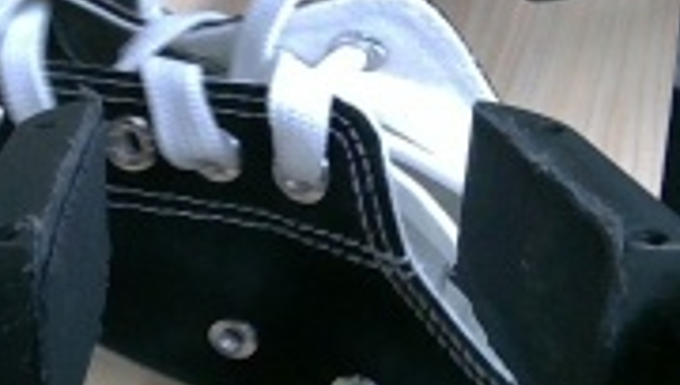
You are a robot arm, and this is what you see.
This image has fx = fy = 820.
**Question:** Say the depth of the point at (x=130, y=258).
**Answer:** 146 mm.

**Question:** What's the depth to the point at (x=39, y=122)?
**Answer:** 89 mm.

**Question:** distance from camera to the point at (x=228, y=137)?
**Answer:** 137 mm.

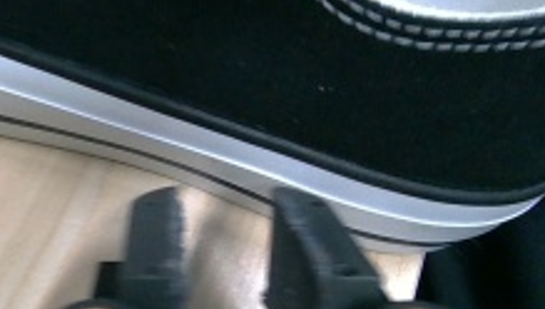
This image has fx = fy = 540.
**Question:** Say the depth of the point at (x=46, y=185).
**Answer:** 123 mm.

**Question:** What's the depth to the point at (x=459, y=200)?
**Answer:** 130 mm.

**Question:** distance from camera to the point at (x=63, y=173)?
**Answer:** 126 mm.

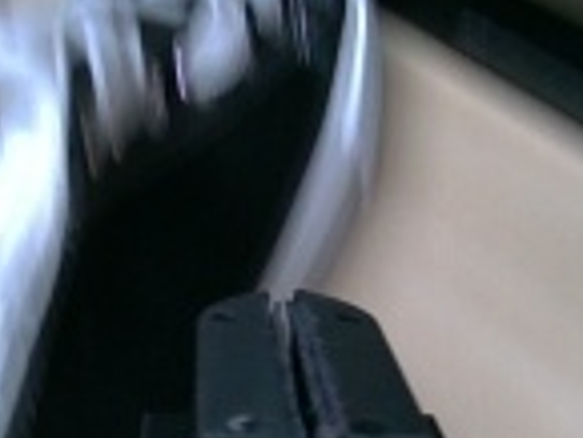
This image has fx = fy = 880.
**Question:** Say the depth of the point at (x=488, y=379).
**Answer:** 185 mm.

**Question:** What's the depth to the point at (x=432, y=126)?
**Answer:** 232 mm.

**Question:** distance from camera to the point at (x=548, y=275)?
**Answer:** 200 mm.

